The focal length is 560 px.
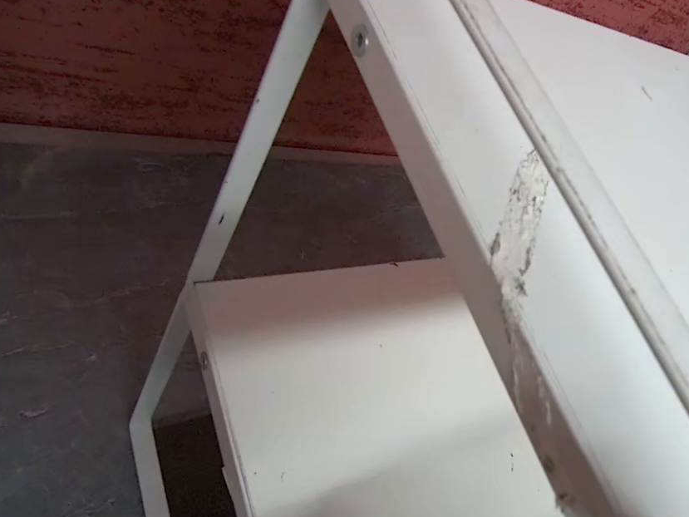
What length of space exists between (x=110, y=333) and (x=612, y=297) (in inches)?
15.71

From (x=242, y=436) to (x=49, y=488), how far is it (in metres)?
0.19

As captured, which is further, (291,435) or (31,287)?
(31,287)

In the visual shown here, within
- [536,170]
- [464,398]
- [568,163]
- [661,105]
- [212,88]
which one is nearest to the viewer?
[568,163]

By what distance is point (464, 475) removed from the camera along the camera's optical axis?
0.28 metres

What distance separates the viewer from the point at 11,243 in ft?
1.52

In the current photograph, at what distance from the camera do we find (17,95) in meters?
0.52

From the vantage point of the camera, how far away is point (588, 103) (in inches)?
6.90

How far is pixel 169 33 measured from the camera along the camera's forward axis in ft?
1.65

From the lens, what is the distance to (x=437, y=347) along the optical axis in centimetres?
31.8

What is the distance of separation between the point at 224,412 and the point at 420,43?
0.576ft

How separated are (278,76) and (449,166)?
0.313ft

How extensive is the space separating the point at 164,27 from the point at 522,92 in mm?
454

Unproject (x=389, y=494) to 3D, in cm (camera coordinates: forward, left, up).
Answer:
(26.3, -2.3, -10.0)

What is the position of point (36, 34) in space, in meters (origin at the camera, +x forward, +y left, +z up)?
(0.482, 0.214, 0.155)

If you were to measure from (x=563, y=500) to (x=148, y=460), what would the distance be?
13.90 inches

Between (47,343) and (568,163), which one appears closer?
(568,163)

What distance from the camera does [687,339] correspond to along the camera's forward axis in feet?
0.27

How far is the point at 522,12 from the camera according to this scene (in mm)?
191

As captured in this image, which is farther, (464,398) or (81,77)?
(81,77)

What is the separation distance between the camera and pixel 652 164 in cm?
17.1

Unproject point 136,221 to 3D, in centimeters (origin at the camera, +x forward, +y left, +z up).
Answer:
(50.7, 15.4, 2.9)

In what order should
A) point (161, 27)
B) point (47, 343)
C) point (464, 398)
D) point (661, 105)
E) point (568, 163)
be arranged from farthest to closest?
point (161, 27)
point (47, 343)
point (464, 398)
point (661, 105)
point (568, 163)
